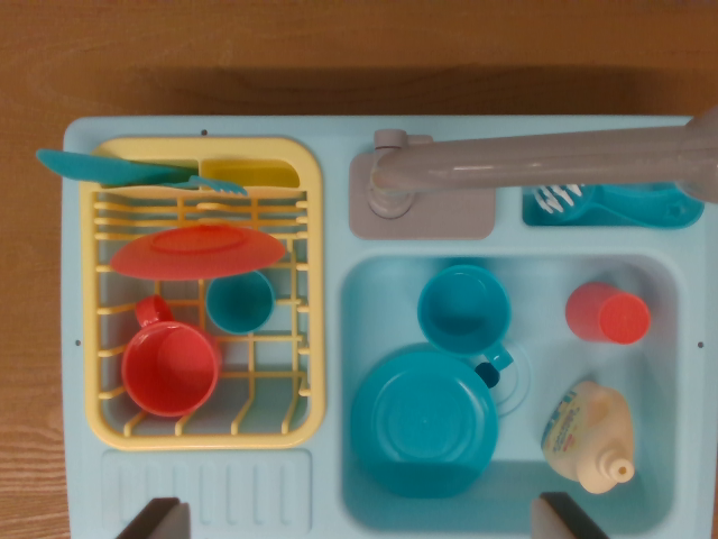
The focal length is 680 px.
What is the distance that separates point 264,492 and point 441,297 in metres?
0.169

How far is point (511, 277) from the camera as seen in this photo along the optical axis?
463 mm

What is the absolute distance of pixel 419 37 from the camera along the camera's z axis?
50.4 centimetres

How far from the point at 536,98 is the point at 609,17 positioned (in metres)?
0.076

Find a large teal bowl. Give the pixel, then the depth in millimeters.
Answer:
(424,421), 466 millimeters

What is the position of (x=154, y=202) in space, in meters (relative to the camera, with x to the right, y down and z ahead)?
(-0.135, -0.048, 0.443)

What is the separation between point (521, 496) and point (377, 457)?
0.097 metres

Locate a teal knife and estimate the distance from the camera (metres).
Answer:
(123, 171), 0.393 metres

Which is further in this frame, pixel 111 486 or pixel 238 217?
pixel 238 217

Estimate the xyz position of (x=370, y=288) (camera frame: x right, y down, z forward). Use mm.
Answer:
(5, 7, 461)

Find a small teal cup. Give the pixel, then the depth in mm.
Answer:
(239, 302), 435 mm

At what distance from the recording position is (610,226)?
1.327 feet

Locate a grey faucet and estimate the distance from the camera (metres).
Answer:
(539, 158), 0.228 metres

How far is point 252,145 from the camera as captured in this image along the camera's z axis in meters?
0.402

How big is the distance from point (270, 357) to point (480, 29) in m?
0.280

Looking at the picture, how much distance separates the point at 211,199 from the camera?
0.433m

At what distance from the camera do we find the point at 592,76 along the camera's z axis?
0.503 m

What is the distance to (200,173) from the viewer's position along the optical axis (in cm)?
40.6

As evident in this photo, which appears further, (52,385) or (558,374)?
(52,385)

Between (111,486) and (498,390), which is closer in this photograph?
(111,486)

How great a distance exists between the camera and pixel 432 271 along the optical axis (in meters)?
0.462

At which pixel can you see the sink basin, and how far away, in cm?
(662,294), 42.3 cm

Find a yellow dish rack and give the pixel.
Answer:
(303,281)
